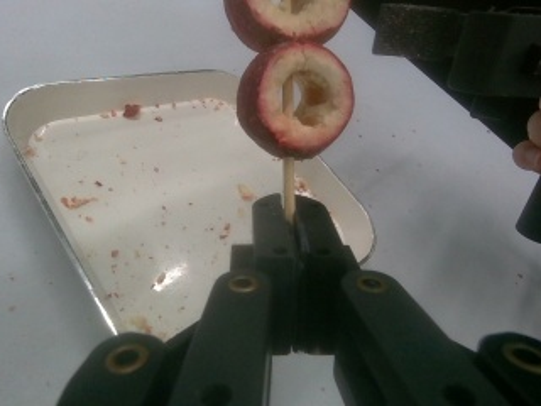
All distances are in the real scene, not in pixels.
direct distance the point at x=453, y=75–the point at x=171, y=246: 12.5 centimeters
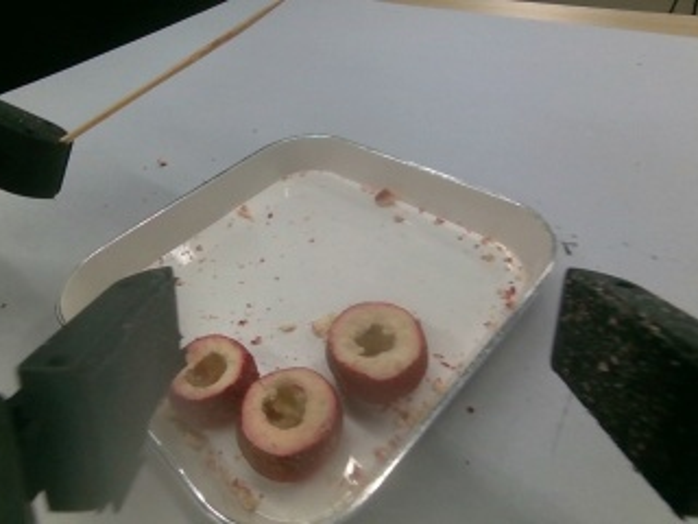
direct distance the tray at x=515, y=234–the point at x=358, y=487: 10.9 centimeters
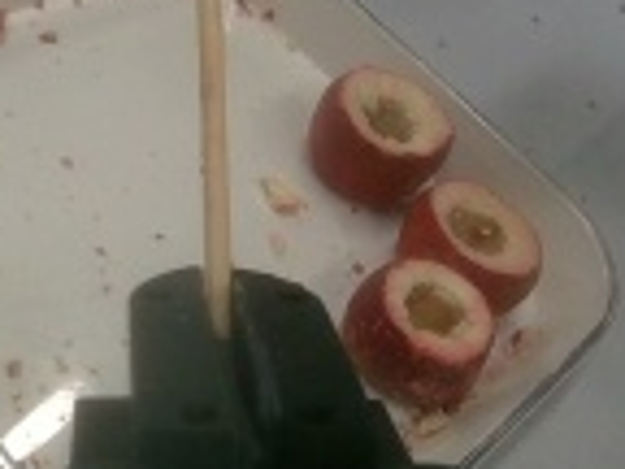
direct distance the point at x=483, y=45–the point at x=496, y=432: 15.0 centimeters
